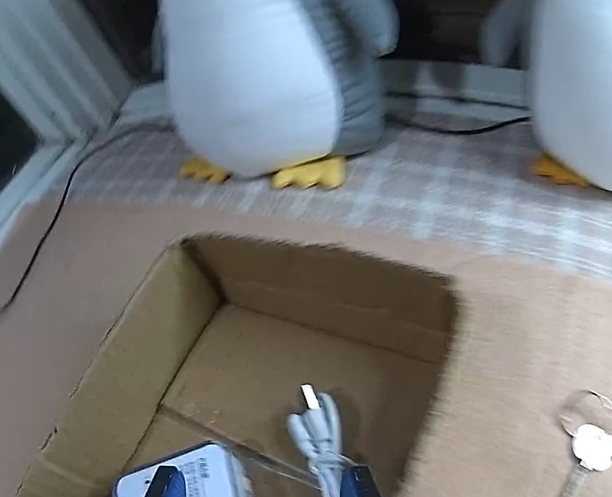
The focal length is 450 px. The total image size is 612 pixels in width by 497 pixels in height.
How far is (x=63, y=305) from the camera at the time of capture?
35.5 centimetres

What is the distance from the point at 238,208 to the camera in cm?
36.6

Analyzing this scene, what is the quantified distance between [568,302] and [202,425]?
8.76 inches

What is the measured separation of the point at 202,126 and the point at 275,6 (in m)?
0.118

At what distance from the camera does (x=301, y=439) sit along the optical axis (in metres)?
0.200

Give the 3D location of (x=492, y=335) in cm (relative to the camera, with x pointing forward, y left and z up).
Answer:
(23.1, -10.2, -4.3)

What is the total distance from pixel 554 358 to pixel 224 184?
0.966 feet

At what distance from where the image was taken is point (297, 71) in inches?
12.06

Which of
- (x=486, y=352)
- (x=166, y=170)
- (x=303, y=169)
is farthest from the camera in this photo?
(x=166, y=170)

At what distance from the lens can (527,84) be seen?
0.918ft

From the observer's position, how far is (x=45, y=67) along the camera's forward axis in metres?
0.501

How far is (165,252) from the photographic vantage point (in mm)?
253

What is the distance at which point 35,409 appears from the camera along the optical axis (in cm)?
28.8

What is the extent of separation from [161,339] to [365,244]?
14.3cm

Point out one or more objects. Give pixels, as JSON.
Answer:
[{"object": "ring", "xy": [588, 439]}]

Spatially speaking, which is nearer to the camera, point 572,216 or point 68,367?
point 572,216

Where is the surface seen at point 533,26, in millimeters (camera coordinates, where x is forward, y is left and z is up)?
(241, -144, 151)

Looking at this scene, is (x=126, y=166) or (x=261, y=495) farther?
(x=126, y=166)
